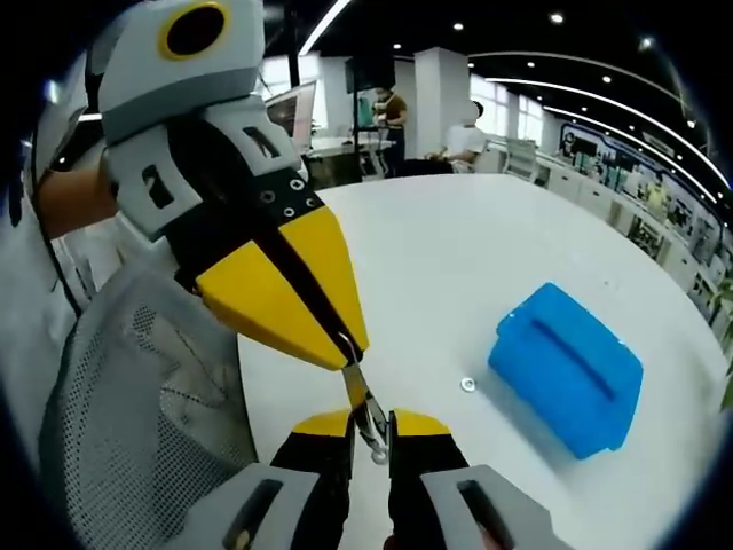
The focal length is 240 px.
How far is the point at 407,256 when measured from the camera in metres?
0.365

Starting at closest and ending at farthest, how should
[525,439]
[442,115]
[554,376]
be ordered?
[525,439], [554,376], [442,115]

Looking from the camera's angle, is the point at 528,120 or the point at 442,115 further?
the point at 528,120

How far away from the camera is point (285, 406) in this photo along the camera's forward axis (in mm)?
190

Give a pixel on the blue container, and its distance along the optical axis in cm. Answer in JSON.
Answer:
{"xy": [567, 364], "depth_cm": 19.1}

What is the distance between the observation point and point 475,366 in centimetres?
21.4

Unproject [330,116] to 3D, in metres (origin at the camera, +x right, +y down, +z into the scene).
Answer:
(-0.666, -3.007, 3.314)

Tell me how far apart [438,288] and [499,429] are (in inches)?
7.46

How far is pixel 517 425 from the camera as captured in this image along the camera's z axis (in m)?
0.160

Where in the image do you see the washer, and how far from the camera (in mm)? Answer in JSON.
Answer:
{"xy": [469, 384], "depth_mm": 199}

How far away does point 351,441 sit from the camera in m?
0.077

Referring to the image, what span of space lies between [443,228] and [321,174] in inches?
95.08

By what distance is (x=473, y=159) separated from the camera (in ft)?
5.771

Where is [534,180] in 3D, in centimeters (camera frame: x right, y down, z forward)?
(178.5, -120.7, 196.8)

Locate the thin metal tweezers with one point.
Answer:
(363,395)

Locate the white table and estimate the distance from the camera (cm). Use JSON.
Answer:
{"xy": [458, 253], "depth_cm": 36.7}

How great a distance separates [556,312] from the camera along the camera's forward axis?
0.704 feet

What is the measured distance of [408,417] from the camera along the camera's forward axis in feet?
0.290

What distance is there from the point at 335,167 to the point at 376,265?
7.938ft

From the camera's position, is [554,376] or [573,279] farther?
[573,279]

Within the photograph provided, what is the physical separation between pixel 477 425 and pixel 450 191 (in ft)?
2.023
